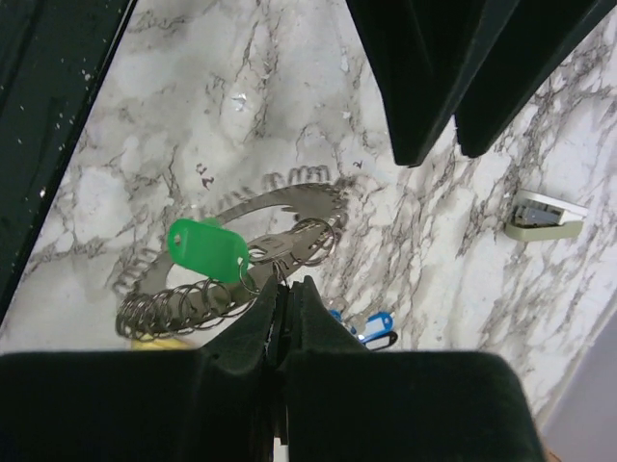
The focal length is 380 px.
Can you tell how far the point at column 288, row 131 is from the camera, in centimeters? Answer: 31.7
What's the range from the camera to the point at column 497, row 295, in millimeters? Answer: 471
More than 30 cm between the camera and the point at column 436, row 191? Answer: Yes
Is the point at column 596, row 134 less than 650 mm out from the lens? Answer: Yes
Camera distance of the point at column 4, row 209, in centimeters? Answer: 26.1
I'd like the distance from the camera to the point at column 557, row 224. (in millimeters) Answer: 438
